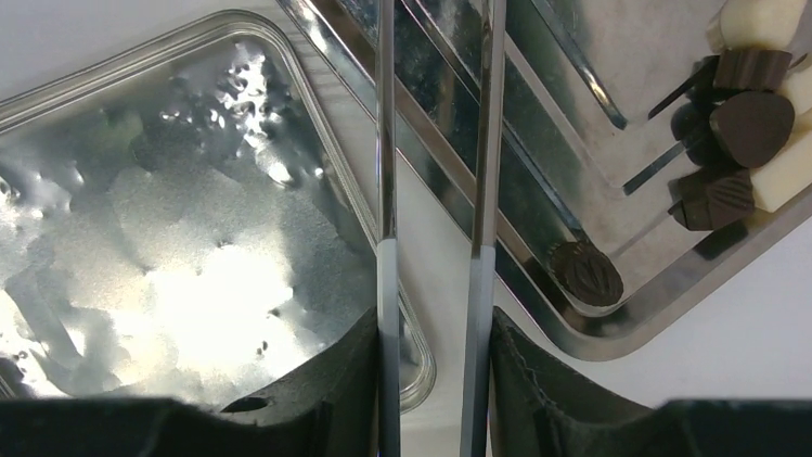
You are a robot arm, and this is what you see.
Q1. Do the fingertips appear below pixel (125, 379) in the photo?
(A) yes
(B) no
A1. B

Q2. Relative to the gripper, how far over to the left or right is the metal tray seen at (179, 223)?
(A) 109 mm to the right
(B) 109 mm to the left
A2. B

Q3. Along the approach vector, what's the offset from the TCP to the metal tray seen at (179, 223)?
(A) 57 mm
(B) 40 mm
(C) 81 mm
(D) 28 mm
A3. A

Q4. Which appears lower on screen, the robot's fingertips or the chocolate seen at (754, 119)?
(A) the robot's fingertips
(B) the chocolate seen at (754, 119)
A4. A

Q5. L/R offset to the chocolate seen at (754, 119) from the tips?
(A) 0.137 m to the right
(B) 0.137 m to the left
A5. A

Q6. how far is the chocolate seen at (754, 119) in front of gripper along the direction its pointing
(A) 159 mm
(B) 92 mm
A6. B

